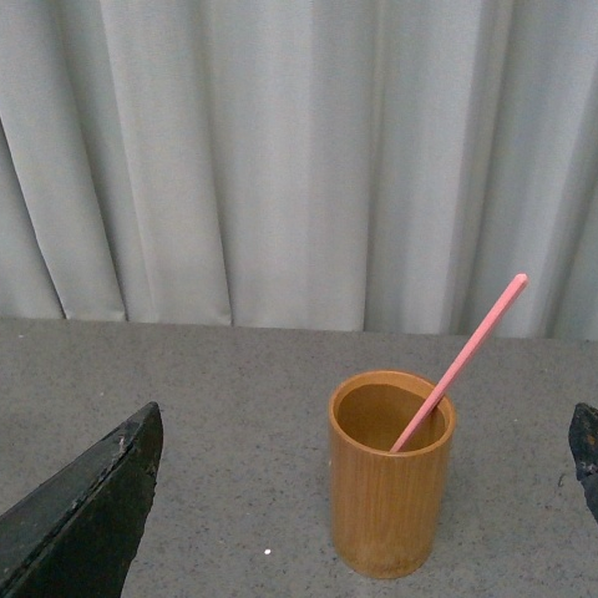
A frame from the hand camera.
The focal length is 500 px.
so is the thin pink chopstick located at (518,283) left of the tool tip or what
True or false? False.
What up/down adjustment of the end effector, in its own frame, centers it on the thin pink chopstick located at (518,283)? 6.6 cm down.
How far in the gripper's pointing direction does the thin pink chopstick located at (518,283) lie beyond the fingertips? 18.6 cm.
